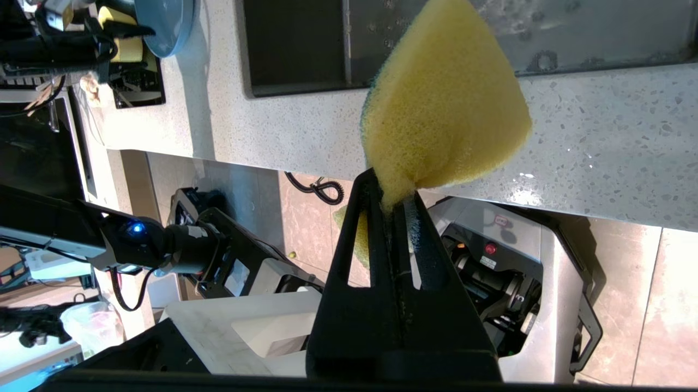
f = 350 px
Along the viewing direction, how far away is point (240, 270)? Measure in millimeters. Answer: That's 620 mm.
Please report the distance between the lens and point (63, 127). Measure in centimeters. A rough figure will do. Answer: It's about 119 cm away.
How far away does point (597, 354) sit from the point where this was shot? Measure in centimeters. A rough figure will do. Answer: That's 107 cm.
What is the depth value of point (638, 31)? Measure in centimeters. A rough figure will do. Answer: Estimated at 36 cm.
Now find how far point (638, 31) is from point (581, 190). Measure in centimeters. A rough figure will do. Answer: About 24 cm, straight-line.
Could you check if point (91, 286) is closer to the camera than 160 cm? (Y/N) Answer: N
